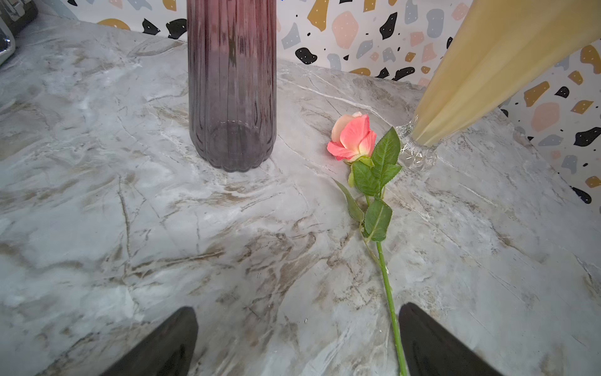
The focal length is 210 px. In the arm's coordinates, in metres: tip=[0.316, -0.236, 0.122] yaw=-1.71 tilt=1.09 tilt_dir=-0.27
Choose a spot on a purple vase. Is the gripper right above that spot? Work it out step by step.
Purple vase: at (230, 26)
Going straight down, the gripper lands at: (265, 333)
Error right in the picture ≈ -0.059 m
Error up in the picture ≈ 0.177 m
Picture right, in the arm's axes = (cos(yaw), sin(yaw)) = (cos(-1.71), sin(-1.71)) = (-0.139, -0.990)
Picture up, in the arm's axes = (-sin(yaw), cos(yaw)) = (0.990, -0.139)
Move = error right × picture right + error up × picture up = -0.059 × (-0.139, -0.990) + 0.177 × (0.990, -0.139) = (0.183, 0.034) m
Goal = tip + move = (0.316, -0.236) + (0.183, 0.034) = (0.499, -0.202) m
Distance to move = √(0.183² + 0.034²) = 0.186 m
Lined up (within 0.02 m)? 0.186 ≥ 0.02, so no
